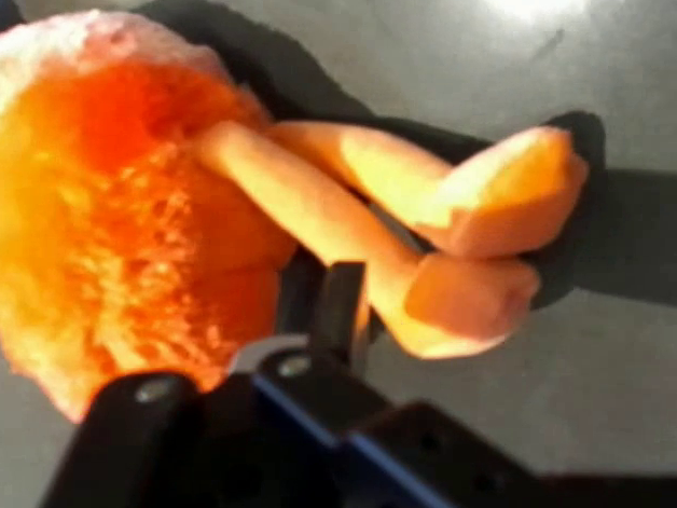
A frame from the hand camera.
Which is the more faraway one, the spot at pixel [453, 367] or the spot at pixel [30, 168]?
spot at pixel [453, 367]
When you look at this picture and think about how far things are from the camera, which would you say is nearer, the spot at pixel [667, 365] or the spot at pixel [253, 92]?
spot at pixel [667, 365]
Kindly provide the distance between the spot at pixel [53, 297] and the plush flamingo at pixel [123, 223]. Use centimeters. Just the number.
2.0
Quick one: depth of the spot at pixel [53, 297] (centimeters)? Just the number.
16.5
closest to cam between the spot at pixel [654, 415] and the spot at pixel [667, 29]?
spot at pixel [667, 29]
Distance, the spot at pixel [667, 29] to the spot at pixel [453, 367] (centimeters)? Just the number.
10.3
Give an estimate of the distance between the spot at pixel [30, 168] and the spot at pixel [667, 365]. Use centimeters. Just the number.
14.5
